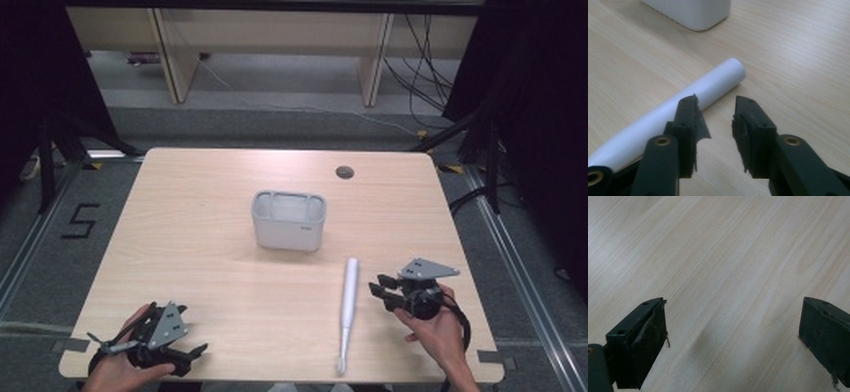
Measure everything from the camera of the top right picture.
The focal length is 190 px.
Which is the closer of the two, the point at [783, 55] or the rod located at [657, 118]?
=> the rod located at [657, 118]
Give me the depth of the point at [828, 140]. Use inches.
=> 6.5in
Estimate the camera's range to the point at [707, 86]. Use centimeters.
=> 16.3cm
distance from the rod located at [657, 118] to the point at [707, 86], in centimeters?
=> 5.1cm
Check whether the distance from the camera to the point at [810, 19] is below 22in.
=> yes
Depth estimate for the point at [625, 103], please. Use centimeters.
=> 17.5cm
